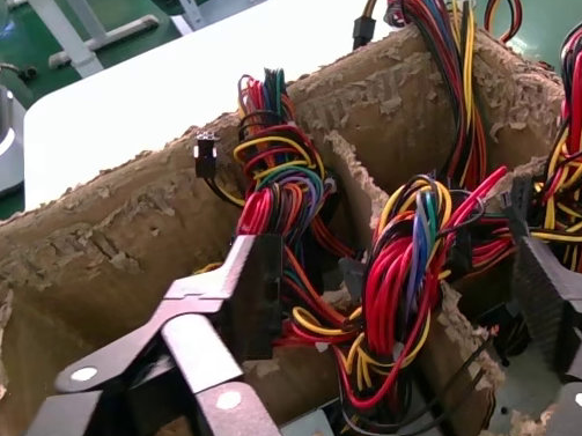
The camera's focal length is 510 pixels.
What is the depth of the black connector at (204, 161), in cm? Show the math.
Real span ≈ 2.1 cm
Opposite edges: (204, 178), (205, 132)
Span in the image = √((205 − 204)² + (178 − 132)²) = 46 px
Distance = focal length × real span / span in the image = 510 × 2.1 / 46 = 23.3 cm
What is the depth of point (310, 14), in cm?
82.4
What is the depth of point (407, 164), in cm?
31.8
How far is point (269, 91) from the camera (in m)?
0.24
